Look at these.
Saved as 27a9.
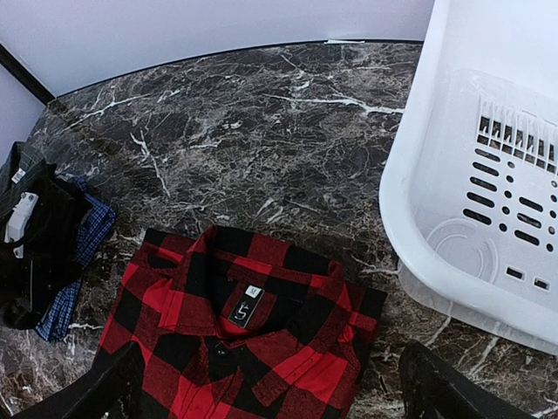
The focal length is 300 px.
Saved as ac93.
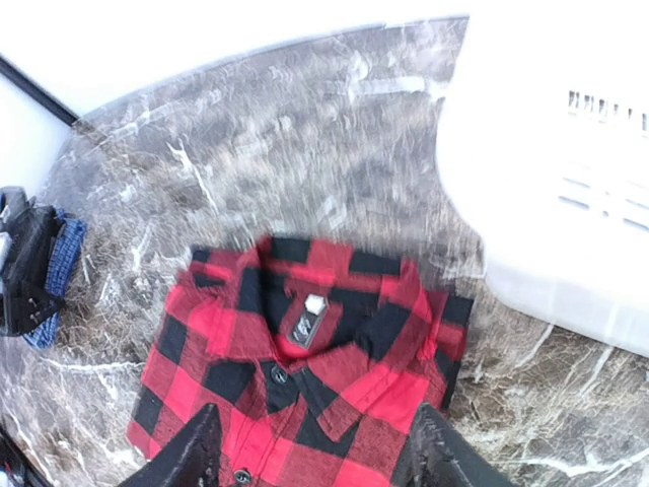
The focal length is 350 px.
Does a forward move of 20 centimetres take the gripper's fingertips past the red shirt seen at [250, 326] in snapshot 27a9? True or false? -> True.
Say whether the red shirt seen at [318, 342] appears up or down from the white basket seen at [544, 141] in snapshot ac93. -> down
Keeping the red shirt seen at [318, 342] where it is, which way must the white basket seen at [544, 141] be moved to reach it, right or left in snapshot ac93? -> left
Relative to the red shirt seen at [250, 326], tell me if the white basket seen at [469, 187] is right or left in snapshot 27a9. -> right
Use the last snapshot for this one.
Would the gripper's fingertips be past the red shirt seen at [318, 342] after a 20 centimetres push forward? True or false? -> True.
